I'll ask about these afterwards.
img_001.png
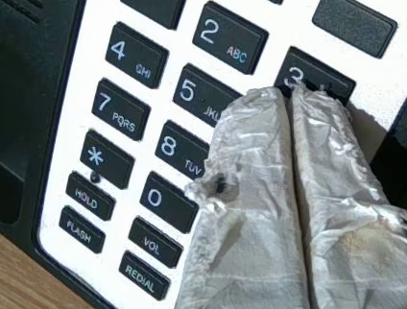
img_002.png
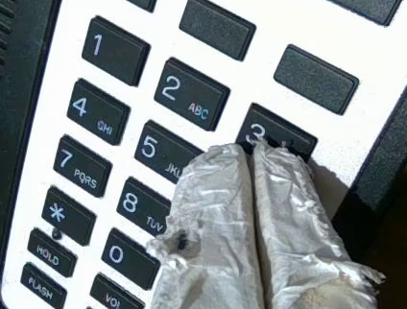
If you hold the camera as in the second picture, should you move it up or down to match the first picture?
down

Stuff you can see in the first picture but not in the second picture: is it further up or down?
down

